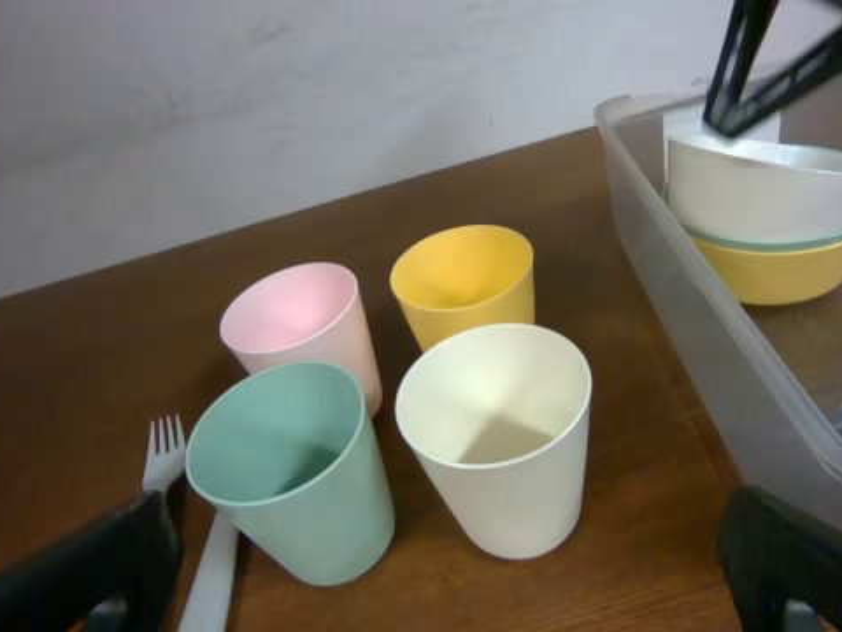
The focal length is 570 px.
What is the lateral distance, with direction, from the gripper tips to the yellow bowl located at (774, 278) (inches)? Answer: 7.2 in right
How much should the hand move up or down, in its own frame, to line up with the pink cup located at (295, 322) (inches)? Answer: 3.2 in down
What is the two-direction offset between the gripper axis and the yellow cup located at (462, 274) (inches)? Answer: 0.1 in right and 2.1 in down
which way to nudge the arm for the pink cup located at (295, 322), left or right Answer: Left
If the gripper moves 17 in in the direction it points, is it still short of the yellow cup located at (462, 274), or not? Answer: Nope
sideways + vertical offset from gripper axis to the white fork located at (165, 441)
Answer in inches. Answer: 7.4 in left and 6.3 in down
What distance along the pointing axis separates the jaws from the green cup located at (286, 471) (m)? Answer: 0.155 m
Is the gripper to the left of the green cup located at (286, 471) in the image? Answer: Nope
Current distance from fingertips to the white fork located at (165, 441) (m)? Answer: 0.333 m
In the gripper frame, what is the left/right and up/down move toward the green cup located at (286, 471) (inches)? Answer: 3.4 in left and 4.9 in down
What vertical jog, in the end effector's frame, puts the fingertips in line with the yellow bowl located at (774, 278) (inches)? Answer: 2.0 in down
